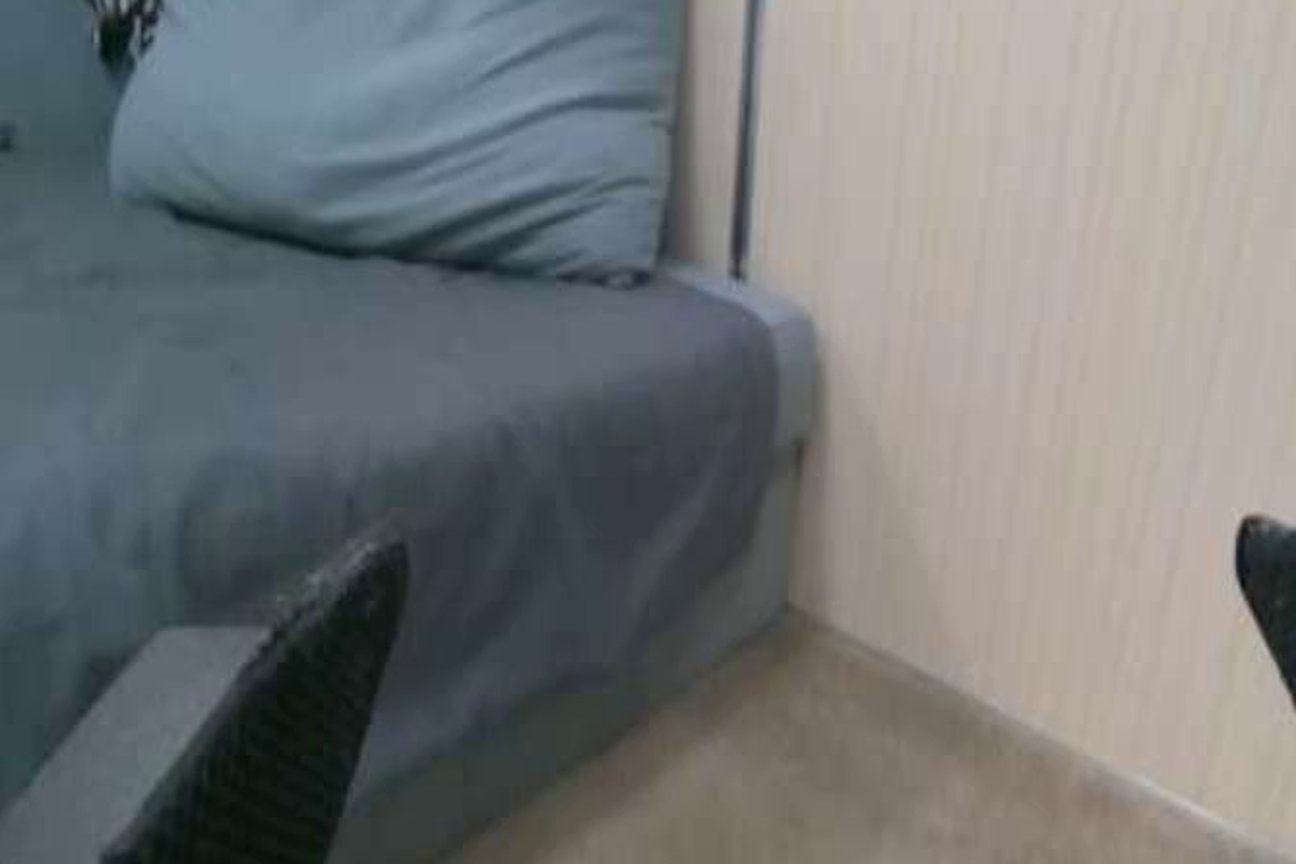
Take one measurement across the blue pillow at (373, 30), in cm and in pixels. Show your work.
Real size: about 58.5 cm
Edges: (164, 11), (679, 58)
Size in the image = sqrt((679 - 164)^2 + (58 - 11)^2) = 517 px
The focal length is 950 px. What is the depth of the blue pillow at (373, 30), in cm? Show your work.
Depth = focal length * real size / size in the image = 950 * 58.5 / 517 = 107.5 cm
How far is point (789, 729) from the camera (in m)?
0.946
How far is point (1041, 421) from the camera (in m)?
0.917
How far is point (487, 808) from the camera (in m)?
0.787
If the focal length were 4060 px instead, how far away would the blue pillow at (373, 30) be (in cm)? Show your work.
Depth = focal length * real size / size in the image = 4060 * 58.5 / 517 = 459.4 cm
